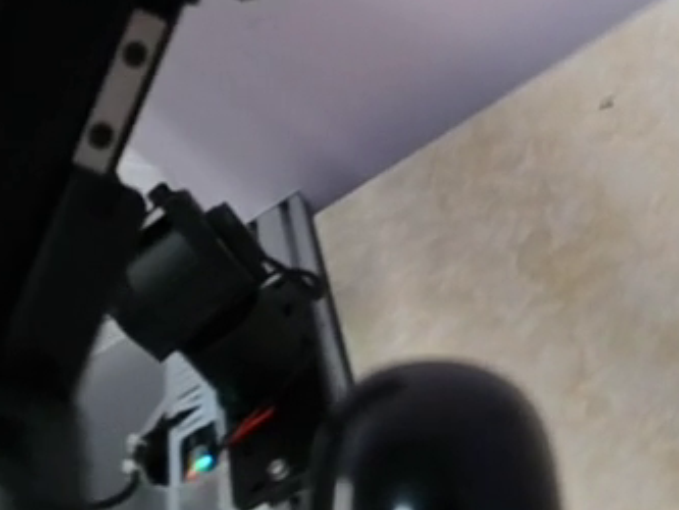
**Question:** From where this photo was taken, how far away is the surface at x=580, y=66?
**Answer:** It's 29.1 inches away.

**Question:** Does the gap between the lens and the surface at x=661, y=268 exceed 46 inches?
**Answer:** no

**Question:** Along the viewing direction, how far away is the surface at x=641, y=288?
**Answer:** Its depth is about 21.1 inches.

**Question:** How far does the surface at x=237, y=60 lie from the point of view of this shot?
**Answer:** Its depth is about 30.6 inches.

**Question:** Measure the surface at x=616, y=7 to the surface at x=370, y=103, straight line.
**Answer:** About 8.3 inches.

